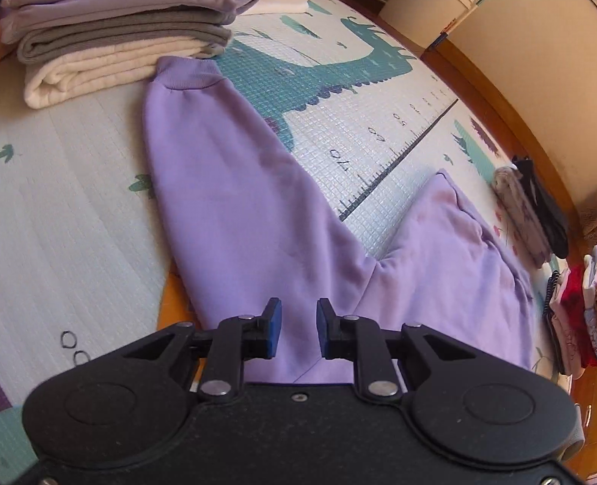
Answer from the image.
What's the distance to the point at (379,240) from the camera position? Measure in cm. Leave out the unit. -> 27.7
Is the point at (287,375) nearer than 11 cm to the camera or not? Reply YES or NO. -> NO
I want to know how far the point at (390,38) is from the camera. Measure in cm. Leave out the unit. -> 70.6
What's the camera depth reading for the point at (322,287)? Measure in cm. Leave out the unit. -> 21.2
